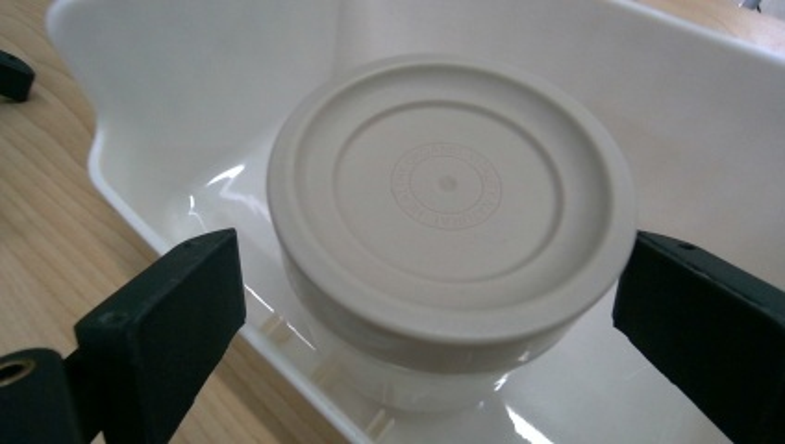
The width across the white lid works out to 3.0 inches.
